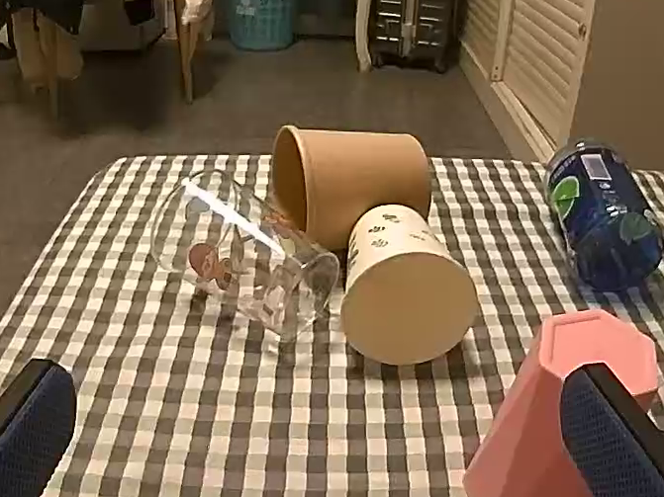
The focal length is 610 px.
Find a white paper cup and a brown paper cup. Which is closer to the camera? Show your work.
White paper cup: at (408, 306), depth ≈ 31.1 cm
Brown paper cup: at (331, 177), depth ≈ 37.4 cm
Compare the depths: 31.1 < 37.4
Closer: white paper cup
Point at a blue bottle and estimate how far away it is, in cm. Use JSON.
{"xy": [600, 208], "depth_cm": 36.4}
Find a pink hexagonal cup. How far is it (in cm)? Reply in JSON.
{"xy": [528, 494], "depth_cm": 21.0}
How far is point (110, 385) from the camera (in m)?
0.303
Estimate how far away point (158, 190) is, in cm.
48.5
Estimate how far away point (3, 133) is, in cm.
176.2
